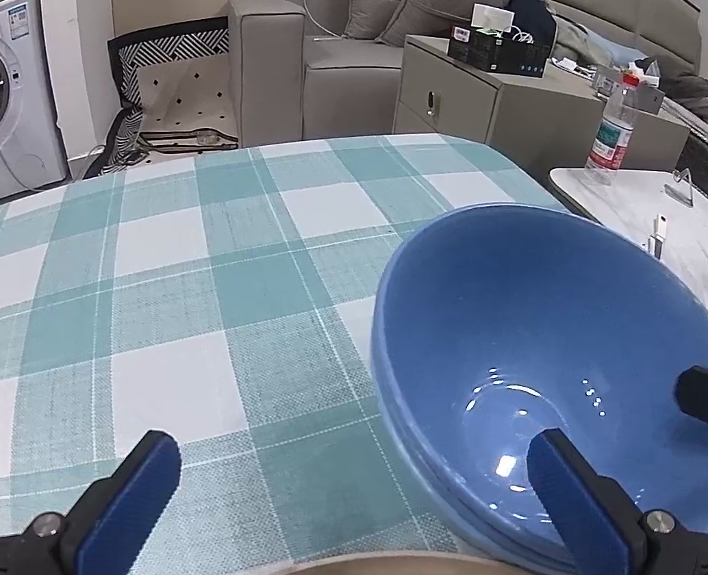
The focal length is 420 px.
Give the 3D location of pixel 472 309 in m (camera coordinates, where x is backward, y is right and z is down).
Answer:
(-0.201, 0.058, 0.011)

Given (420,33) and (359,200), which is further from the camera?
(420,33)

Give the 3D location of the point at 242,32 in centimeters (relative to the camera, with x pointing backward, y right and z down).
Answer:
(-95.3, -29.7, -68.9)

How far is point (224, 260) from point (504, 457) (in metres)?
0.23

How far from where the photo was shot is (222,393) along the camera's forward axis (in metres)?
0.22

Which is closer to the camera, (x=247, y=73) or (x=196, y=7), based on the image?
(x=247, y=73)

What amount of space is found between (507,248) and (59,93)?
1510 mm

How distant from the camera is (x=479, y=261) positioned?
0.644 feet

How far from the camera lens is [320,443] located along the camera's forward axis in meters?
0.20

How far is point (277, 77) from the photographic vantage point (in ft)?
3.57

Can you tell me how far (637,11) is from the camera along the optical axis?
69.16 inches

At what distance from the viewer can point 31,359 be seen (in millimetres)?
219

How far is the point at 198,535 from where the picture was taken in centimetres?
16.1

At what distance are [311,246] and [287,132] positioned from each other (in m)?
1.03

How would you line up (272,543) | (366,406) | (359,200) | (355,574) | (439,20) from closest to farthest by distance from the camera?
(355,574), (272,543), (366,406), (359,200), (439,20)

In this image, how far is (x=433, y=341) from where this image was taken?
0.18 meters

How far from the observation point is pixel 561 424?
7.75 inches

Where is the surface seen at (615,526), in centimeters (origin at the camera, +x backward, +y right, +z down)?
(-6.1, 5.2, 4.7)

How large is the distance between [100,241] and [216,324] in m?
0.15

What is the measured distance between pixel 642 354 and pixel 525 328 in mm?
68

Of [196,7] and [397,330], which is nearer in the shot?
[397,330]

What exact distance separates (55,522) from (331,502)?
0.14 meters

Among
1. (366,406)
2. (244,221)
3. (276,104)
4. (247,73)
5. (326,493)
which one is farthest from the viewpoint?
(276,104)
